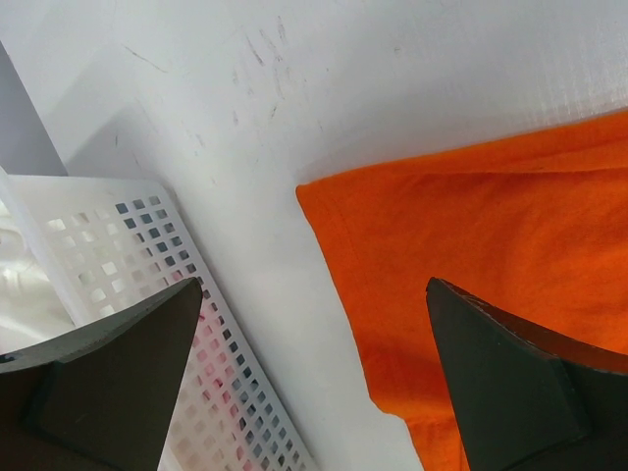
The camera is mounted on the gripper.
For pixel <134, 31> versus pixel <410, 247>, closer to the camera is pixel <410, 247>.
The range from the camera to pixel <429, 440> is 224 mm.
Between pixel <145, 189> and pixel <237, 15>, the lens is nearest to pixel <237, 15>.
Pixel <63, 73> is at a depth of 311 mm.
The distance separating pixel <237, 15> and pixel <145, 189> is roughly 126 mm.
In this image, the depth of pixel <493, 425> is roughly 95 mm.
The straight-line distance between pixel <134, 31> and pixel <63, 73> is 110 mm.
